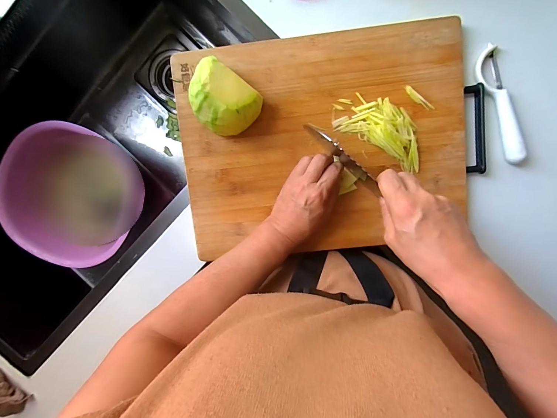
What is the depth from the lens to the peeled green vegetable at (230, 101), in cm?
33.7
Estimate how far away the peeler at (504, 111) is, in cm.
36.4
